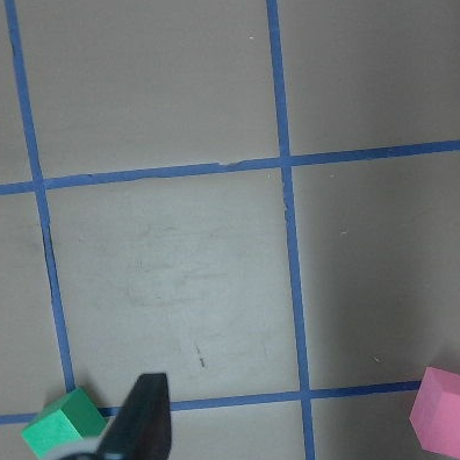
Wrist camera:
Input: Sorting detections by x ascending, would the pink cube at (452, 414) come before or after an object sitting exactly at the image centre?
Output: after
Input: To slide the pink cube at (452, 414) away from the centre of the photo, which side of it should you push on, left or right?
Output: left
